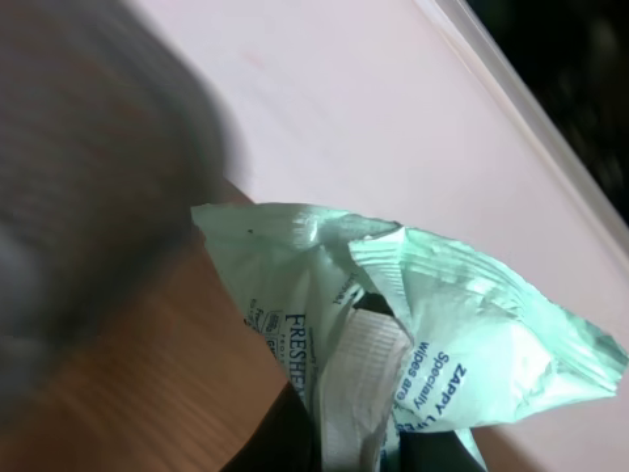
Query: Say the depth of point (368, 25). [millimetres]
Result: 447
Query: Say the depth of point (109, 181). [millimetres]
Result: 510
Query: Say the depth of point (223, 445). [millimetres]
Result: 464
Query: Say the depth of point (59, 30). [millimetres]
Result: 500
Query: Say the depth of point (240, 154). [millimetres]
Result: 605
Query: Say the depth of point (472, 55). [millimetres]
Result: 431
